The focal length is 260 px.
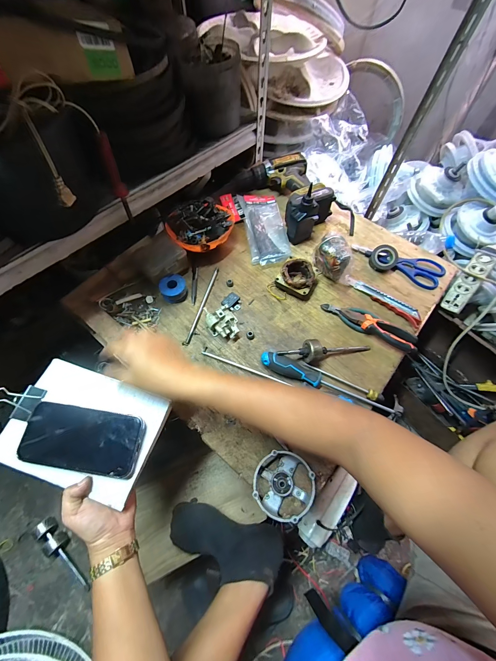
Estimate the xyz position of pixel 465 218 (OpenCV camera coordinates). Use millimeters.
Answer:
(528, -270, 640)

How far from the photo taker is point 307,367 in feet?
1.626

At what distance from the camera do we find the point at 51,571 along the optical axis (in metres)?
0.621

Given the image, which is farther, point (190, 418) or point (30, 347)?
point (30, 347)

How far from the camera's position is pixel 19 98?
351 millimetres

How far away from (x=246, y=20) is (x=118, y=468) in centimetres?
110.0

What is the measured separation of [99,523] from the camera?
0.338 meters

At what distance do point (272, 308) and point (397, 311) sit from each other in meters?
0.258

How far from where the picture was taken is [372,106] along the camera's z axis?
3.428ft

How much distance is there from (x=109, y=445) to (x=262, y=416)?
21.7cm

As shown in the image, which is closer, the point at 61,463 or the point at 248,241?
the point at 61,463

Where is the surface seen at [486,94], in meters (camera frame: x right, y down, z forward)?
(0.717, -0.708, 0.793)

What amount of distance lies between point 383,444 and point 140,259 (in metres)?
0.530

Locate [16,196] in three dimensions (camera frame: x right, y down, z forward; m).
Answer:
(-0.382, -0.221, 0.436)

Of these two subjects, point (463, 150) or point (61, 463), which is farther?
point (463, 150)

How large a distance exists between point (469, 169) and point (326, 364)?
62.5 cm

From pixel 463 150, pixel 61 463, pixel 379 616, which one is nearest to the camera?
pixel 61 463

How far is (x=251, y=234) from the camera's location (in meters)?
0.636

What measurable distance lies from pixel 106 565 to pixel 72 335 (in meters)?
0.532

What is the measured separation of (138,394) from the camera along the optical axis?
40.8 cm

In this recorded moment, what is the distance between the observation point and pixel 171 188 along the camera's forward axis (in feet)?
2.049

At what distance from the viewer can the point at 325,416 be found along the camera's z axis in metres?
0.310

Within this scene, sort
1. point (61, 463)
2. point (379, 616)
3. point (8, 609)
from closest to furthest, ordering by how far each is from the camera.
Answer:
point (61, 463) < point (379, 616) < point (8, 609)
